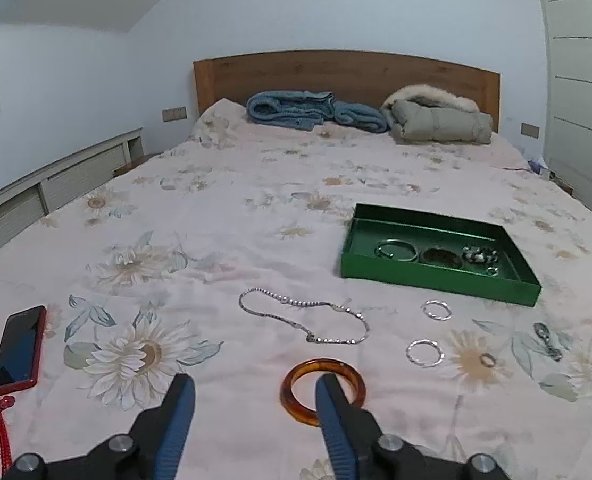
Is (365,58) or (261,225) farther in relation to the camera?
(365,58)

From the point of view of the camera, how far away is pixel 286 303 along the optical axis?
39.1 cm

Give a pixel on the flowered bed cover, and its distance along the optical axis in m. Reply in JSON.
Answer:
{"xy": [207, 234], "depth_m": 0.573}

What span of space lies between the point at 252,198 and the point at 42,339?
20.85 inches

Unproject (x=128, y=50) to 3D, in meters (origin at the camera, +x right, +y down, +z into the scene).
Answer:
(-1.028, -1.317, 1.697)

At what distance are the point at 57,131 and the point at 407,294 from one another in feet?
5.297

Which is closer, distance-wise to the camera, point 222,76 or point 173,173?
point 173,173

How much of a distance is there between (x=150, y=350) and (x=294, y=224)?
35.7cm

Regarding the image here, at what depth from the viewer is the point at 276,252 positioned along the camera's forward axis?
19.94 inches

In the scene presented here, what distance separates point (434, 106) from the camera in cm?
143.4

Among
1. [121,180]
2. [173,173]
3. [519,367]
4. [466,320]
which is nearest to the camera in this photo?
[519,367]

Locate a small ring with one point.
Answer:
(488,360)

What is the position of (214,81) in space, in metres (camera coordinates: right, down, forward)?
(-0.457, -0.986, 1.786)

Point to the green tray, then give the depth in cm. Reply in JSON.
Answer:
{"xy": [436, 285], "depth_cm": 40.8}

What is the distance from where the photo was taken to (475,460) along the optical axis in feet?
0.193

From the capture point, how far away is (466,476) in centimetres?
5.5

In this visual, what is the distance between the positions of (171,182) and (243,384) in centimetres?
76.5

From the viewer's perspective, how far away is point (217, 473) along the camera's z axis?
19.8 centimetres

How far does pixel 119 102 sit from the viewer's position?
1.700 meters

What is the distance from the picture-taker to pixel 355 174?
91.7 cm
